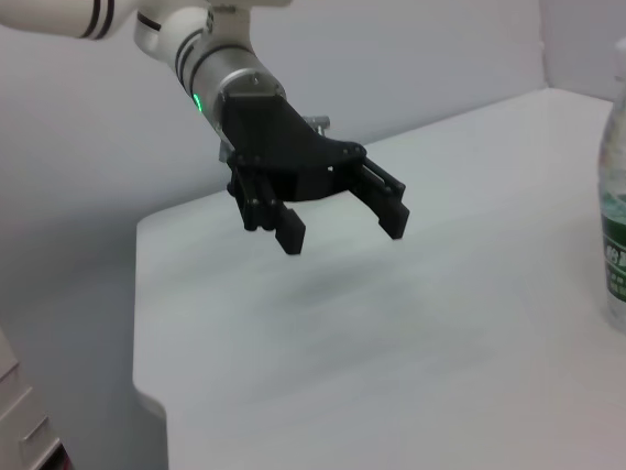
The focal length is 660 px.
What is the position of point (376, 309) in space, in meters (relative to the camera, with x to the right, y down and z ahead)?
(0.050, 0.059, 0.522)

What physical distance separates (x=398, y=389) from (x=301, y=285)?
182 millimetres

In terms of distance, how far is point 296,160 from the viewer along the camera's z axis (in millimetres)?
417

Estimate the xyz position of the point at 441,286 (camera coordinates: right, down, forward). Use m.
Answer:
(0.103, 0.041, 0.531)

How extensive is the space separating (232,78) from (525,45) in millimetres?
598

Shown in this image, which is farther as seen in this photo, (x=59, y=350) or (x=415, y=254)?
(x=59, y=350)

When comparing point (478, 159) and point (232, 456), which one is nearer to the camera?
point (232, 456)

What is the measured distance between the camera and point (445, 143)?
33.09 inches

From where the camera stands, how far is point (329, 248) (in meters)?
0.647

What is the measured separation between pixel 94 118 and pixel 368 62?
35.8 cm

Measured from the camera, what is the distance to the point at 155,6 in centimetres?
52.3

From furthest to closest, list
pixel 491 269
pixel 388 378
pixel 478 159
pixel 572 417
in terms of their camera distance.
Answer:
pixel 478 159 > pixel 491 269 > pixel 388 378 > pixel 572 417

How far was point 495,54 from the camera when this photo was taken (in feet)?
3.012

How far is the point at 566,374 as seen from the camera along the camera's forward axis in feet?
1.320

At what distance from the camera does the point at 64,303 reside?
0.894 m

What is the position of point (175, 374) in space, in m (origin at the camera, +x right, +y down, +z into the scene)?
(-0.105, 0.107, 0.511)

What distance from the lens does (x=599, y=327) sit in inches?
17.12

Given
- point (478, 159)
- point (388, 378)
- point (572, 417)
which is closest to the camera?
point (572, 417)

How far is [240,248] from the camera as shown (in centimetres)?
70.1

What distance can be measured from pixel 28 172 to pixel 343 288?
471 millimetres

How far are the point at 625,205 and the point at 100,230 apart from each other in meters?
0.670

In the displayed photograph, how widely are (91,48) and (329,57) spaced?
29.4cm

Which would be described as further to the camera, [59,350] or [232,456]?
[59,350]
